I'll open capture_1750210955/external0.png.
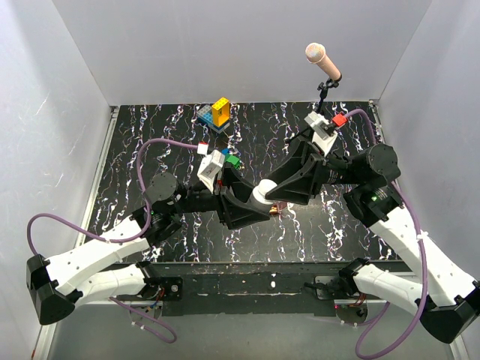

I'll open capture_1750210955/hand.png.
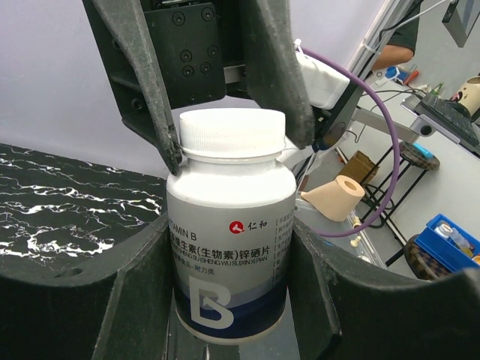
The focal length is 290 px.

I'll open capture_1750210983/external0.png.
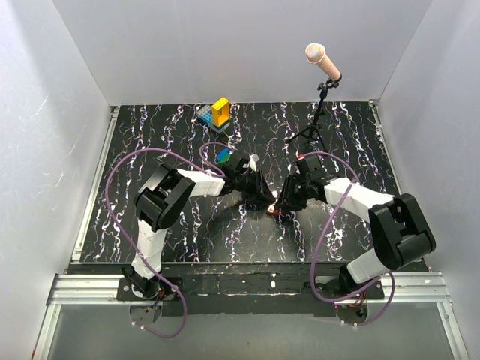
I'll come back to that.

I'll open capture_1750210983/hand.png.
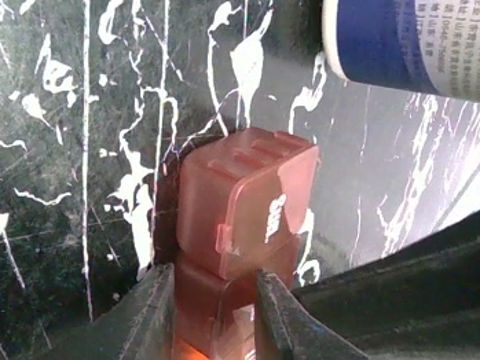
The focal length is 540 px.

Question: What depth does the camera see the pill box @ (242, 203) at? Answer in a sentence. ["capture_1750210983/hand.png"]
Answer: The image puts the pill box @ (242, 203) at a depth of 0.13 m.

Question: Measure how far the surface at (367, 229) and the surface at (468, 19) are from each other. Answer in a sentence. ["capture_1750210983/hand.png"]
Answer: From the surface at (367, 229) to the surface at (468, 19) it is 0.18 m.

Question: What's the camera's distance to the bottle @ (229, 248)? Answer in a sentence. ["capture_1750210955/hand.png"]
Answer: The range from the camera to the bottle @ (229, 248) is 0.10 m.

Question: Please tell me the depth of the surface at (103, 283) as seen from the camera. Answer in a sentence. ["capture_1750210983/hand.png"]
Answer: The distance from the camera to the surface at (103, 283) is 0.13 m.

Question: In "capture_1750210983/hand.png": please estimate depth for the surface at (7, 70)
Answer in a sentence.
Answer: By my estimate, the surface at (7, 70) is 0.09 m from the camera.

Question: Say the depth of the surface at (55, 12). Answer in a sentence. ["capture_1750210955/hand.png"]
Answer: The image puts the surface at (55, 12) at a depth of 0.54 m.

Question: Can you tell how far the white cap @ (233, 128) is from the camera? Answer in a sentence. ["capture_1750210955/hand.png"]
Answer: Relative to the camera, the white cap @ (233, 128) sits at a depth of 0.09 m.

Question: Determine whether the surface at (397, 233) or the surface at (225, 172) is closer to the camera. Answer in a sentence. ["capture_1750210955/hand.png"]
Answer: Comparing the surface at (397, 233) with the surface at (225, 172), the nearer to the camera is the surface at (225, 172).

